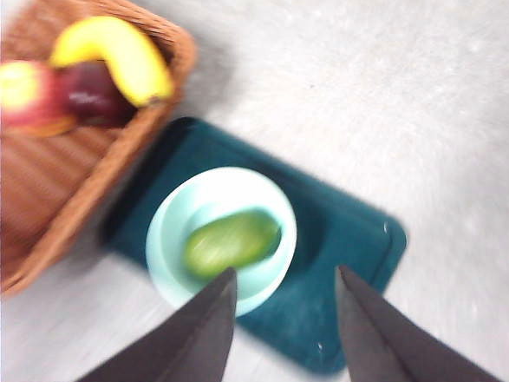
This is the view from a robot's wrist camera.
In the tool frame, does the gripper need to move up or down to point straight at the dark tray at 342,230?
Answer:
down
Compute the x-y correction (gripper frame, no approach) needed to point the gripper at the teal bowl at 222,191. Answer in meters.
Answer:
0.056 left and 0.059 down
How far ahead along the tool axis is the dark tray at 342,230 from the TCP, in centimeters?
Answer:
22.2
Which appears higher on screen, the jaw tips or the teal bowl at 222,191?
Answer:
the teal bowl at 222,191
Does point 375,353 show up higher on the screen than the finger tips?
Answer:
no
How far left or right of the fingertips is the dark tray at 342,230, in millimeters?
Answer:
54 right
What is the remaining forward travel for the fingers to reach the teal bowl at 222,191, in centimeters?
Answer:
22.0
